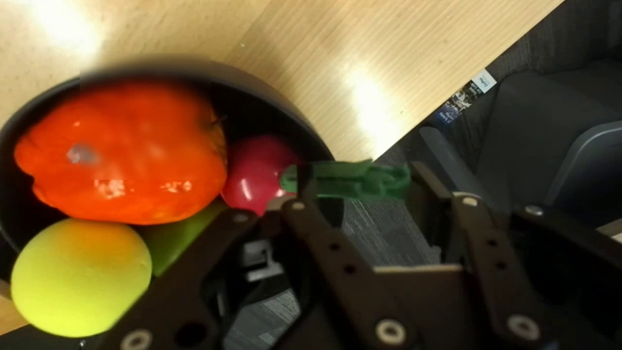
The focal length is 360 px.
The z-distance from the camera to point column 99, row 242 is 15.2 centimeters.
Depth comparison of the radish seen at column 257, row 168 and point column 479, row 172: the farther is point column 479, row 172.
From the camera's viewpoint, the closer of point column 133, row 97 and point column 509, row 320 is point column 509, row 320.
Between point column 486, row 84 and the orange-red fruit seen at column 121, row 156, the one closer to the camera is the orange-red fruit seen at column 121, row 156.
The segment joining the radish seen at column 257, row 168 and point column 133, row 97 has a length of 6.6 centimeters.
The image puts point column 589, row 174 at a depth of 93.4 centimeters.
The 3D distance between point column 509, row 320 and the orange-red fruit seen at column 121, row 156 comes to 14.2 centimeters.
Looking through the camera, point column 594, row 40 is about 115.6 centimeters away.
